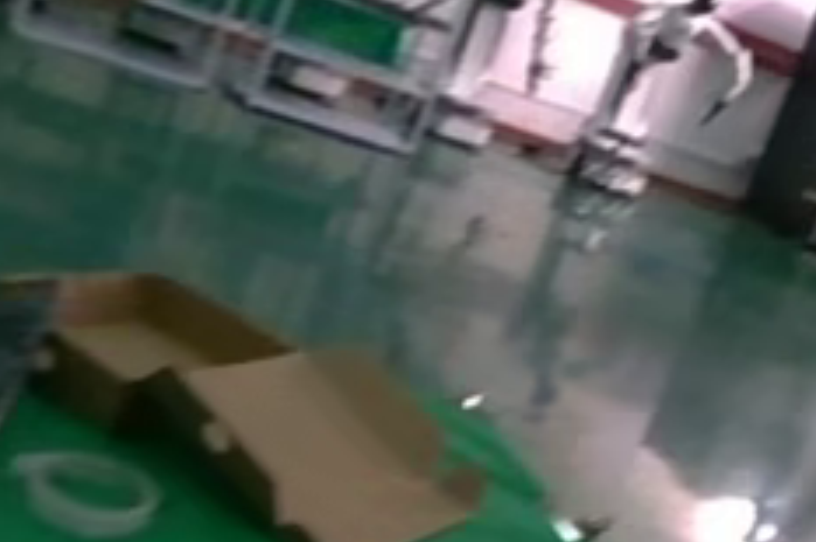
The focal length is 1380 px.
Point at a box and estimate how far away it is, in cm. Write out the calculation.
Position in the image: (334, 452)
Opposite edges: (63, 281), (444, 530)
Apparent size = √((444 - 63)² + (530 - 281)²) = 455 px
Real size ≈ 40.8 cm
Distance from the camera = focal length × real size / apparent size = 1380 × 40.8 / 455 = 123.7 cm
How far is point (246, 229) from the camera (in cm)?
494.5
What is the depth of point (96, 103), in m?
5.890
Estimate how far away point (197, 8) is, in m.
7.035
